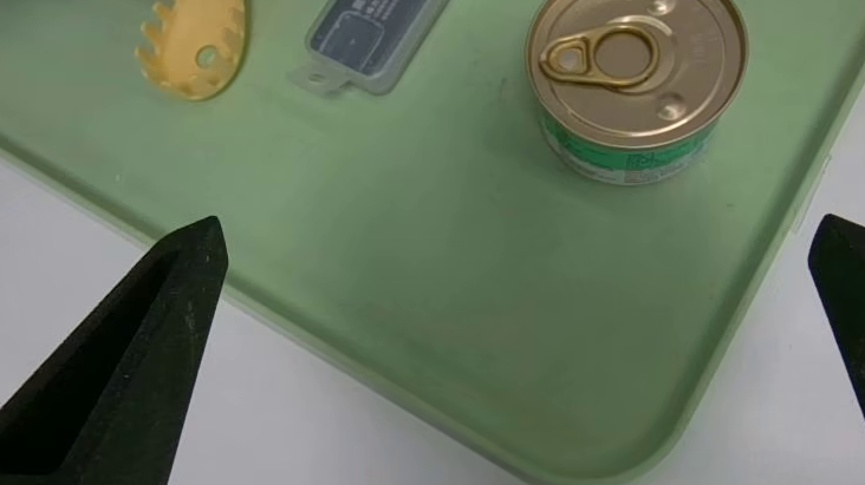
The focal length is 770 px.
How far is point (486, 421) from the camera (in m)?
0.248
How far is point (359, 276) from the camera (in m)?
0.268
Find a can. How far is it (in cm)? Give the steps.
Location: (639, 34)
Edge pixels: (537, 13), (717, 117)
Span in pixels = √((717 - 537)² + (117 - 13)²) = 208 px
Real span ≈ 6.5 cm
Distance from the camera = focal length · real span / span in pixels = 770 · 6.5 / 208 = 24.1 cm
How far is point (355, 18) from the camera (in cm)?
27.8
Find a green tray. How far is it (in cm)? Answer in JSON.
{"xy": [524, 294], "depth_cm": 25.7}
